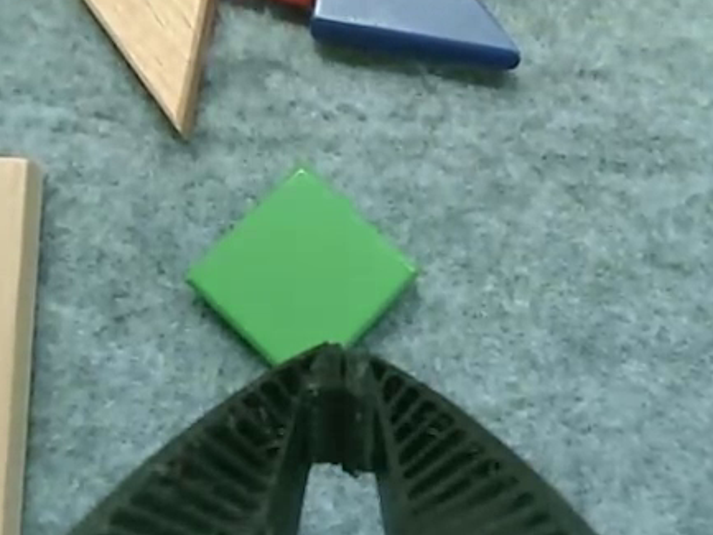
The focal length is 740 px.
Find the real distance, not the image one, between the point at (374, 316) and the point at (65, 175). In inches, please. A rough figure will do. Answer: I get 3 in.
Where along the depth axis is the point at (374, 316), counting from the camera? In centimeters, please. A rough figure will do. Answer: The point at (374, 316) sits about 16 cm away.
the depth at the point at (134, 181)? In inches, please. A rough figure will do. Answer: Somewhere near 7 in.
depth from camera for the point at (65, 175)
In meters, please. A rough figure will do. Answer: Roughly 0.17 m from the viewpoint.
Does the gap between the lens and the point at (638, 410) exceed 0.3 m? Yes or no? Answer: no
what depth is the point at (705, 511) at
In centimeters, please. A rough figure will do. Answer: The depth is 16 cm.
